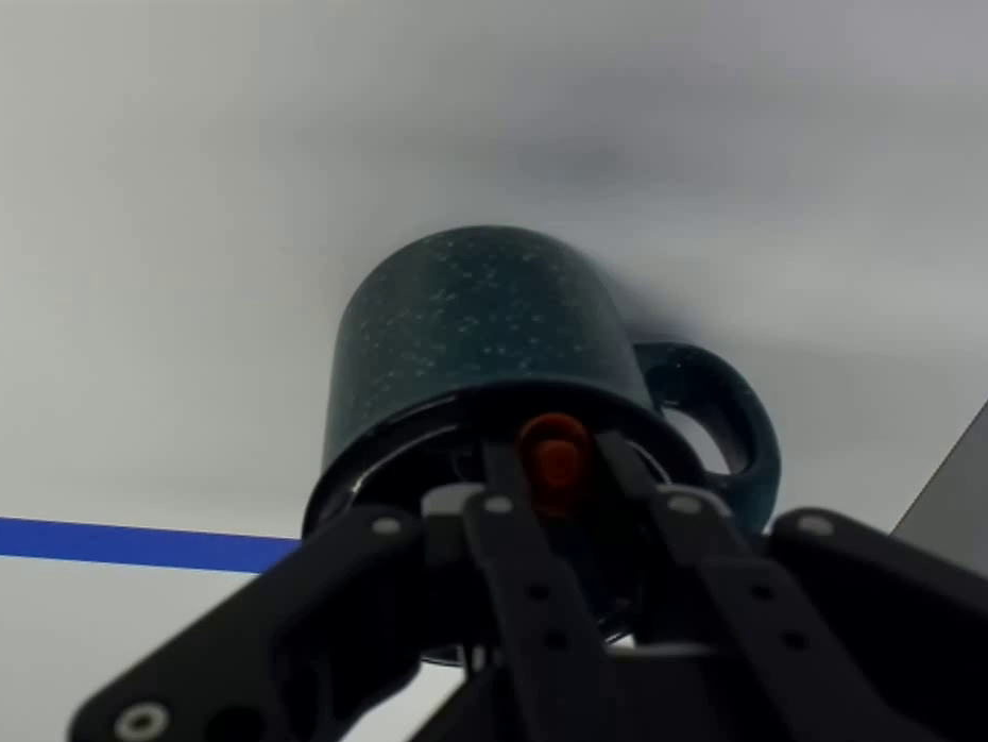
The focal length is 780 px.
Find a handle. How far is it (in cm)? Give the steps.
Location: (695, 384)
Endpoints: (667, 341), (774, 501)
Apparent span = sqrt((774 - 667)**2 + (501 - 341)**2) = 192 px
Real span ~ 6.1 cm
Distance from the camera = focal length * real span / apparent span = 780 * 6.1 / 192 = 24.8 cm
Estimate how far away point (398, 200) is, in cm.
23.7
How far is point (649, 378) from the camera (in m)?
0.25
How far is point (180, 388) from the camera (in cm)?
28.0
